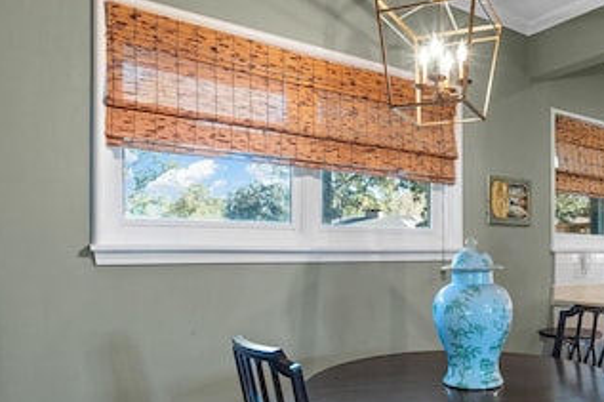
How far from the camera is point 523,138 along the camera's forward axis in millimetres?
3348

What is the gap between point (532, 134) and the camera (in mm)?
3399

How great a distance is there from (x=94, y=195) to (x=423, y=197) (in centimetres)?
164

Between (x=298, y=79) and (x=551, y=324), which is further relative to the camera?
(x=551, y=324)

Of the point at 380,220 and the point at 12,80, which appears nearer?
the point at 12,80

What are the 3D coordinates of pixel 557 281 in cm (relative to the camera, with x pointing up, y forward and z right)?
(-53, 342, 171)

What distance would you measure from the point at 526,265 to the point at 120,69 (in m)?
2.46

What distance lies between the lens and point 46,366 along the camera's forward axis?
83.3 inches

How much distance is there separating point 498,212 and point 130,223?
2.01 meters

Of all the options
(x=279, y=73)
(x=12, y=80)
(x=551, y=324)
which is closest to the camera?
(x=12, y=80)

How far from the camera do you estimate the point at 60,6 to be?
7.33 feet

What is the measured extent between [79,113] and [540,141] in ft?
8.62

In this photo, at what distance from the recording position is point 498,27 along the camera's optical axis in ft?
5.20

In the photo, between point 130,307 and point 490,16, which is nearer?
point 490,16

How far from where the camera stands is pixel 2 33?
2.15 m

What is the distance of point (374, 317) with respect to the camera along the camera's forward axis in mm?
2742

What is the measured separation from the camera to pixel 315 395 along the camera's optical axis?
67.4 inches

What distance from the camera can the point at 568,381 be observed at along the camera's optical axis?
166cm

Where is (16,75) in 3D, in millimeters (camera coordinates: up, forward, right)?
(416, 2155, -934)

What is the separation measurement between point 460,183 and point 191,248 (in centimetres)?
153

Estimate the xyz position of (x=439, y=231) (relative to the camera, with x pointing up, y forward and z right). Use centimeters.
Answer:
(-17, 301, 78)

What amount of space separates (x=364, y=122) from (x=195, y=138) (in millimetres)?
837

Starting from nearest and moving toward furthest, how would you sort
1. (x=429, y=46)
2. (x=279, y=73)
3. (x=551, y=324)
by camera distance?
(x=429, y=46)
(x=279, y=73)
(x=551, y=324)
